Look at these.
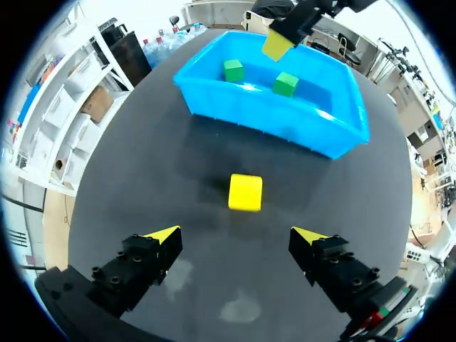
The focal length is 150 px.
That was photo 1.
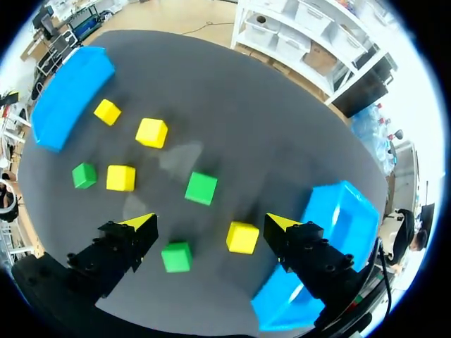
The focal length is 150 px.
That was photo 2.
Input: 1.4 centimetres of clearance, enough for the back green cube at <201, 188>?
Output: no
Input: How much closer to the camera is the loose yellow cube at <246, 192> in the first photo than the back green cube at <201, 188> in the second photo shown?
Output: 2.2 centimetres
